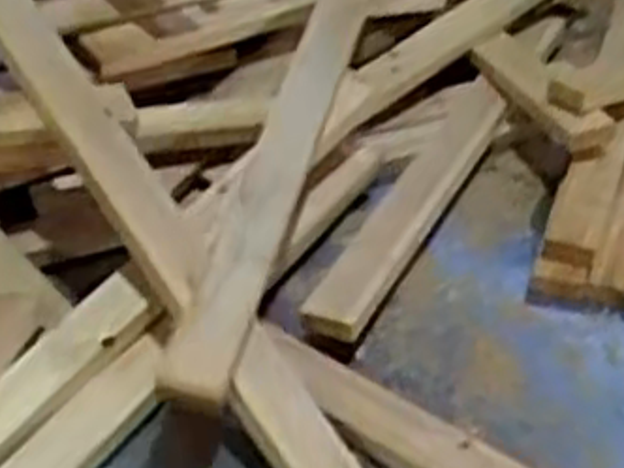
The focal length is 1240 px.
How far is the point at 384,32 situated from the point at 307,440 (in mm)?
483

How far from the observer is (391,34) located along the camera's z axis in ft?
3.747

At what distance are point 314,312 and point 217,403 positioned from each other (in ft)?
0.383

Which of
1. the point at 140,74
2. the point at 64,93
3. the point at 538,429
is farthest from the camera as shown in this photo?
the point at 140,74

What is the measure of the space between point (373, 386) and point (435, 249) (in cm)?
17.8

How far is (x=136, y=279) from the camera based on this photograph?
0.874m

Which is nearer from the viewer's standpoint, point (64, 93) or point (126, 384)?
point (126, 384)

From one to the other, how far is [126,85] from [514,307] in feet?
1.206

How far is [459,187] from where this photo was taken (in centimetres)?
103.5

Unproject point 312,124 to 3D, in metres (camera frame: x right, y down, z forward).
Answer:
(0.001, -0.088, 0.999)

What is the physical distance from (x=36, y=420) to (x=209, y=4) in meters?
0.429

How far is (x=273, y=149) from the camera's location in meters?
0.968

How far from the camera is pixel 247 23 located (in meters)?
1.086

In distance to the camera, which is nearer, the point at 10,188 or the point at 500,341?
the point at 500,341

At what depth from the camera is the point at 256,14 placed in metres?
1.083

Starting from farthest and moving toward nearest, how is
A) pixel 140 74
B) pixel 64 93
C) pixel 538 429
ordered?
pixel 140 74 → pixel 64 93 → pixel 538 429

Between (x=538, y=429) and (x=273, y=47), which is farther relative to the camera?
(x=273, y=47)

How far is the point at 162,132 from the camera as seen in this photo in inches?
38.49

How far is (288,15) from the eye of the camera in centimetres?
109.1

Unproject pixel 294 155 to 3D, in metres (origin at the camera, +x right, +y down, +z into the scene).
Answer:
(-0.014, -0.061, 0.965)

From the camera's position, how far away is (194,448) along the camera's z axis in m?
0.771

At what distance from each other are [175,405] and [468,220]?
13.21 inches

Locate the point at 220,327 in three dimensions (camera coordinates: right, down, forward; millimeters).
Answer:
(-60, 62, 830)
